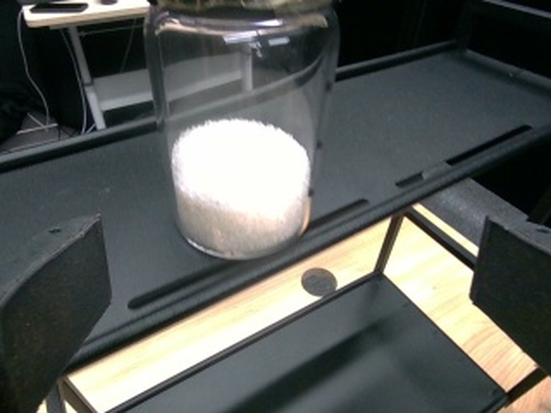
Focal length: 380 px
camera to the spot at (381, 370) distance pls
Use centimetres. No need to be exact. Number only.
37
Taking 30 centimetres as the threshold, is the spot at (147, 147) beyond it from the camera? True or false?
False.
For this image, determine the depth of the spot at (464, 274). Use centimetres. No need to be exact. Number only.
47
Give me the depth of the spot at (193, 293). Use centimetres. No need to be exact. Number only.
11
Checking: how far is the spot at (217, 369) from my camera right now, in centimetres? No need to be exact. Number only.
36
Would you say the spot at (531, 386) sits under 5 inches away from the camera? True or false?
False.
